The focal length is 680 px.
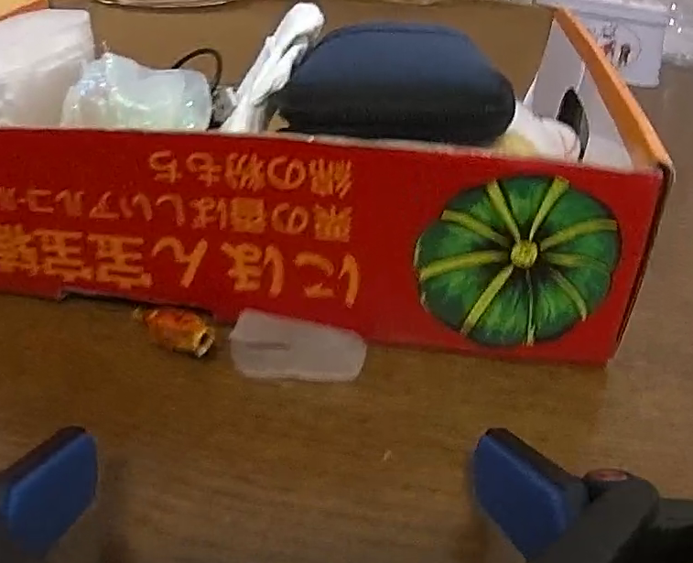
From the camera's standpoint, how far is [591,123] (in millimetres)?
249

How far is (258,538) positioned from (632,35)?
0.455 m

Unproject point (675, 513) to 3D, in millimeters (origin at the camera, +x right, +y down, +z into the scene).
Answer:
(47, 33, 85)

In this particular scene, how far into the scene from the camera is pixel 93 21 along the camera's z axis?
39.6cm

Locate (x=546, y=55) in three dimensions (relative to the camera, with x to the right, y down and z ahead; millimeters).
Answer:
(115, -128, 363)

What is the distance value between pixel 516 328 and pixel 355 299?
0.166 ft

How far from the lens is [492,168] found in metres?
0.176

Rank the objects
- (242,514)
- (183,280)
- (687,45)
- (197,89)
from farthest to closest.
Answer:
(687,45) > (197,89) > (183,280) > (242,514)

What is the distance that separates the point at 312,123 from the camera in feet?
0.656

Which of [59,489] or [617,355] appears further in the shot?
[617,355]

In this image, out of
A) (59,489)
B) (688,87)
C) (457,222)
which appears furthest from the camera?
(688,87)

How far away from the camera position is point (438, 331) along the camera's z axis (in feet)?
0.693

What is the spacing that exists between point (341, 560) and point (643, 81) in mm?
453

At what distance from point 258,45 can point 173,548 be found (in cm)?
31.7

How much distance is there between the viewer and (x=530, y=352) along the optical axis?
8.29 inches

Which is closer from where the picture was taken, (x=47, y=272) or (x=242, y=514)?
(x=242, y=514)

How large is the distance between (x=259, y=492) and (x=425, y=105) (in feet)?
0.385

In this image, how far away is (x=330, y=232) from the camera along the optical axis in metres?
0.196

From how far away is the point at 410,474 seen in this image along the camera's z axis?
17.7 centimetres

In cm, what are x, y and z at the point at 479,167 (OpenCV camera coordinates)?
(3.5, -3.0, 17.7)

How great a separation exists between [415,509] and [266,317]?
0.262 feet

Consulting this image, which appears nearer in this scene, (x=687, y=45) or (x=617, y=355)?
(x=617, y=355)

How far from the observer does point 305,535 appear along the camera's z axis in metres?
0.160
